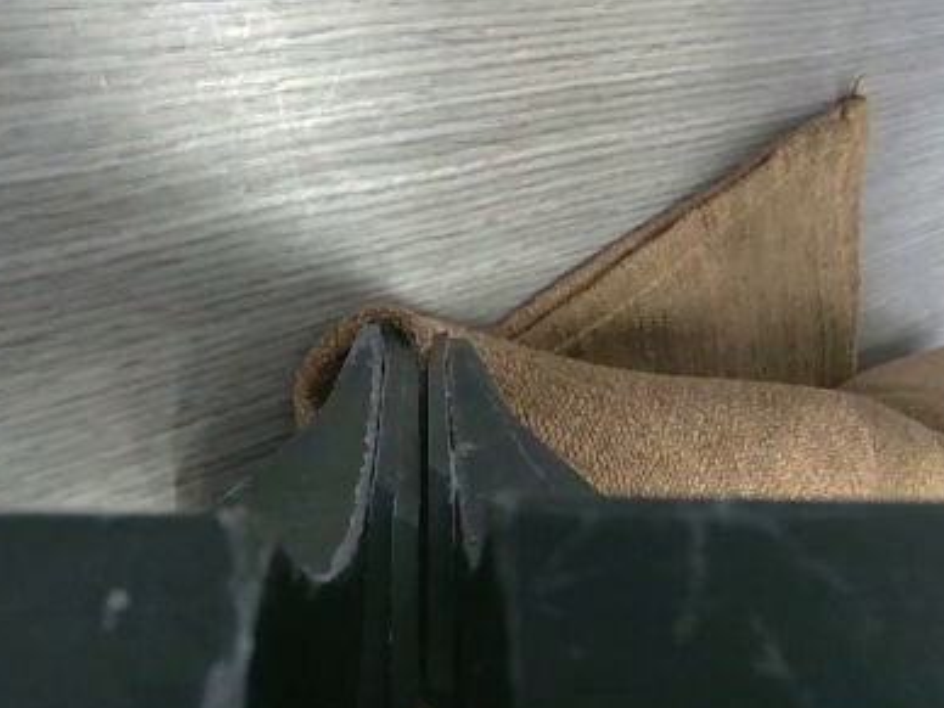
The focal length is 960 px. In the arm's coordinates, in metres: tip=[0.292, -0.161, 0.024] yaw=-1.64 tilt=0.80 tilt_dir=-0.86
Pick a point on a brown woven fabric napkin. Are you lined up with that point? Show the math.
Brown woven fabric napkin: pixel (755, 268)
Spot straight below the gripper: (370, 323)
Offset right in the image ≈ 0.101 m
Offset up in the image ≈ -0.012 m (measured parallel to the ground, though from here the point appears above the landing spot)
Image right, in the arm's axes = (cos(yaw), sin(yaw)) = (cos(-1.64), sin(-1.64)) = (-0.069, -0.998)
Image up, in the arm's axes = (-sin(yaw), cos(yaw)) = (0.998, -0.069)
Move = offset right * image right + offset up * image up = 0.101 * (-0.069, -0.998) + (-0.012) * (0.998, -0.069) = (-0.019, -0.100) m
Target = tip + move = (0.292, -0.161) + (-0.019, -0.100) = (0.273, -0.261) m
Length of the move = sqrt((-0.019)^2 + (-0.100)^2) = 0.102 m
Lined up (within 0.02 m)? 0.102 >= 0.02, so no
